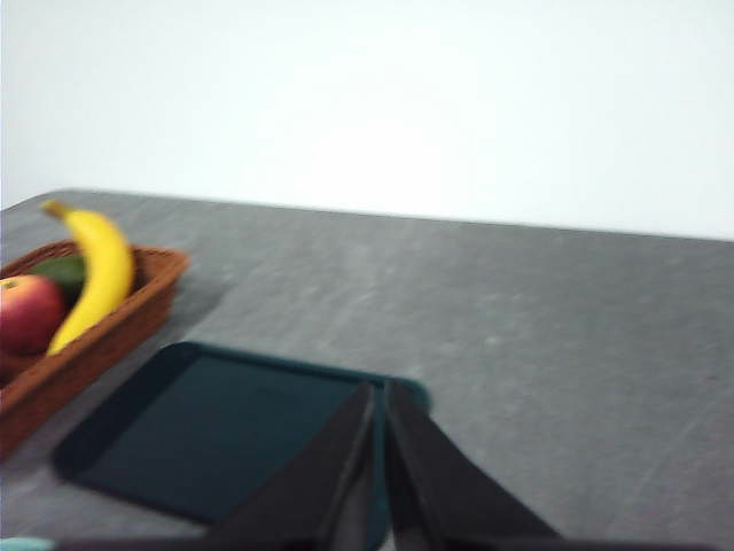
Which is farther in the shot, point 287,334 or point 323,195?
point 323,195

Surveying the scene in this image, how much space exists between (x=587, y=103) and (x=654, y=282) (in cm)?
22.7

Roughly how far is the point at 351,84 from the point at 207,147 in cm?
26.5

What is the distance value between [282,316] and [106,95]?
533 millimetres

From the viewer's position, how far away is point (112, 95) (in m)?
0.820

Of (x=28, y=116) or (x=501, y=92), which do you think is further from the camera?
(x=28, y=116)

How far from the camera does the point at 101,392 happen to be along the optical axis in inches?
18.38

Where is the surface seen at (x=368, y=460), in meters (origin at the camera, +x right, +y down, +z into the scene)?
(-0.002, 0.039, 0.107)

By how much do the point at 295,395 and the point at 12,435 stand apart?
0.216 metres

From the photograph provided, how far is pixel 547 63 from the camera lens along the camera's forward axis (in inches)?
24.35

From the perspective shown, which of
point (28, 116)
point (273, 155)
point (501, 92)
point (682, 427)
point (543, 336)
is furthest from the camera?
point (28, 116)

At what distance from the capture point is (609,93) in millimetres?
614

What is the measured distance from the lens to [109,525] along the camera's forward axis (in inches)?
13.68

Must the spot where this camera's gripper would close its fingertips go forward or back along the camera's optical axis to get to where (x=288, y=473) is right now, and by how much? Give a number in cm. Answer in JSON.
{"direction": "back", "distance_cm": 4.1}

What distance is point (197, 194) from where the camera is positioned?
0.863m

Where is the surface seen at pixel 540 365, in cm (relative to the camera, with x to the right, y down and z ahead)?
(14.8, 8.3, 46.8)

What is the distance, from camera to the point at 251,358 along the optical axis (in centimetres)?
48.7

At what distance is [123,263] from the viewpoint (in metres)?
0.532

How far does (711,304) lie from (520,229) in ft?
0.817

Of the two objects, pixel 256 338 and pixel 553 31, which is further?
pixel 553 31

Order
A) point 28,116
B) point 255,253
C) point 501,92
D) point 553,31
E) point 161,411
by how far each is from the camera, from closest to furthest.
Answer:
point 161,411, point 553,31, point 501,92, point 255,253, point 28,116

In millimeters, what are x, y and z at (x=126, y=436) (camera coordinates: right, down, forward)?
(-198, 129, 413)

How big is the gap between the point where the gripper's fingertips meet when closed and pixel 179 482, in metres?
0.310

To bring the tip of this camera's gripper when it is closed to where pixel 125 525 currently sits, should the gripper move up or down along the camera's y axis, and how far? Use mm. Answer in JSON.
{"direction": "down", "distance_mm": 138}

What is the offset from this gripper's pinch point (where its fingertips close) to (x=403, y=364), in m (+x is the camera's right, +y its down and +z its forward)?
(0.024, 0.054, 0.355)

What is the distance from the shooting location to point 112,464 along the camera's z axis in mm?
390

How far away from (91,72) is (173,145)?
0.163m
